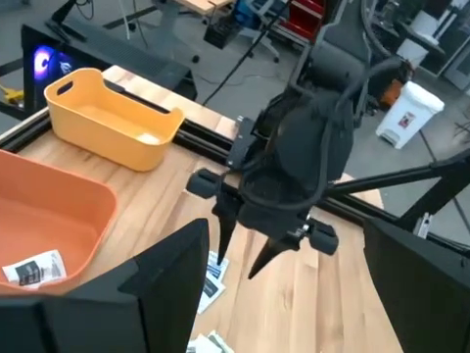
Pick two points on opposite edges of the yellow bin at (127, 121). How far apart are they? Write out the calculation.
True span ≈ 20.7 cm
Edge pixels: (46, 87), (167, 147)
Span in pixels = sqrt((167 - 46)^2 + (147 - 87)^2) = 135 px
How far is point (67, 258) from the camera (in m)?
0.398
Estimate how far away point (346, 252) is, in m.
0.633
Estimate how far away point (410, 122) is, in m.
3.287
